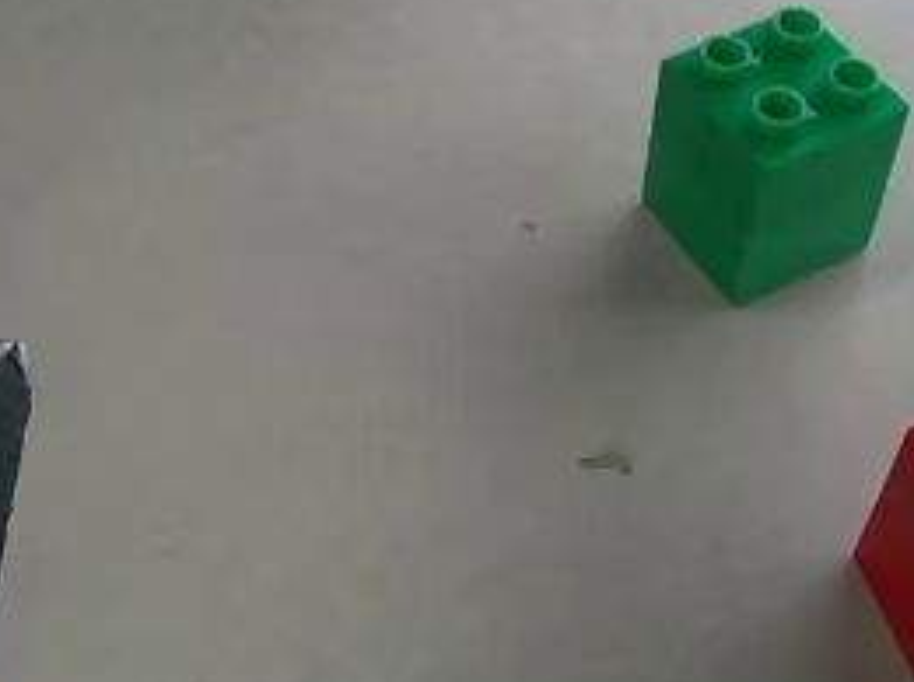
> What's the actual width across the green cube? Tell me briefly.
1.8in
